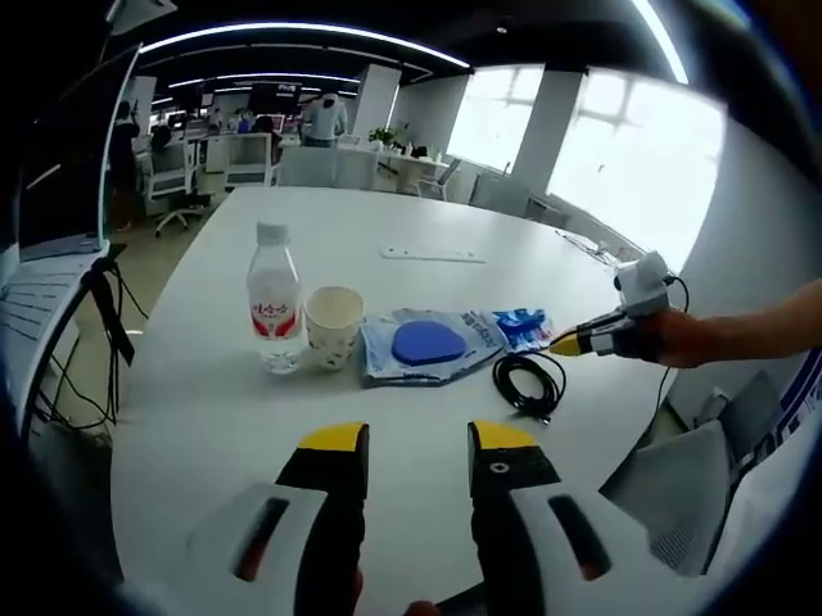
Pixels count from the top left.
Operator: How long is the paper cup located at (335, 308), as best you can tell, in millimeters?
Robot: 96
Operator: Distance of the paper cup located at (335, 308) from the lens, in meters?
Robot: 0.297
